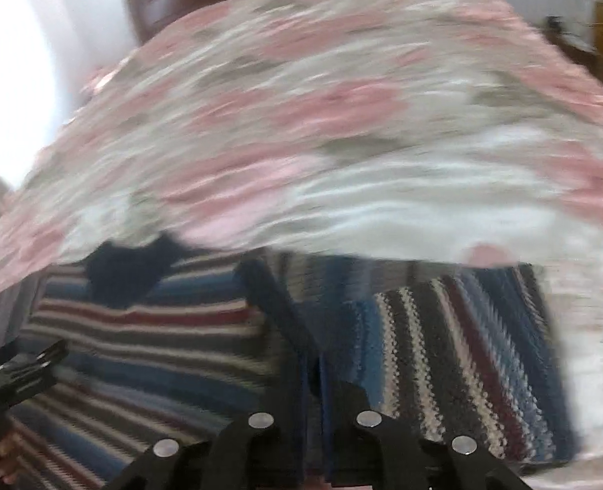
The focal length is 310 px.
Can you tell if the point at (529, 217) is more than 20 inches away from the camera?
no

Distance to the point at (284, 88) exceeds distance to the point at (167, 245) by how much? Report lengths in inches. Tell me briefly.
by 7.2 inches

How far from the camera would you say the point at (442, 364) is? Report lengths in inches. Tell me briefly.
Close to 7.0 inches.

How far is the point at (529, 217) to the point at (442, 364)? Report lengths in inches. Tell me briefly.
Looks like 6.4 inches.

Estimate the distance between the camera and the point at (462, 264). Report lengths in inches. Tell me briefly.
Estimated at 8.6 inches.

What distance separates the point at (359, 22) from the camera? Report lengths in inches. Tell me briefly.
26.8 inches, roughly.

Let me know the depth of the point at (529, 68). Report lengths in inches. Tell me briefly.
15.8 inches.

